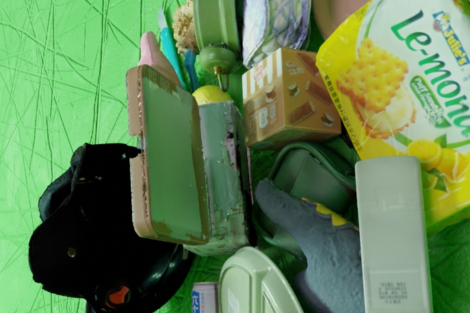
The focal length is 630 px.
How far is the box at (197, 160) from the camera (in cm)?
71.8
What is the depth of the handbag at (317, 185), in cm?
71.6
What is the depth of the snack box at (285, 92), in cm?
73.3
